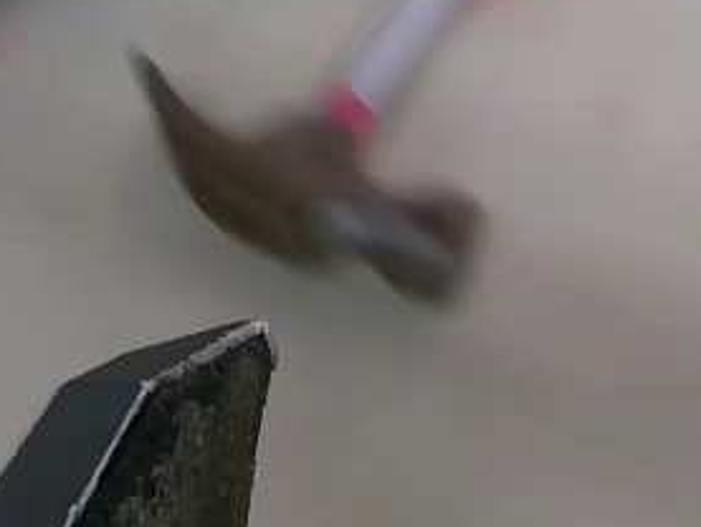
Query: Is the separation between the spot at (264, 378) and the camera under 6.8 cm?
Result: no
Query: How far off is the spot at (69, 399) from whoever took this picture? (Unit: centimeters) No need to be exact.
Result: 7
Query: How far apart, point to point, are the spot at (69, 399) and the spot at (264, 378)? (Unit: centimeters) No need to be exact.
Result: 3
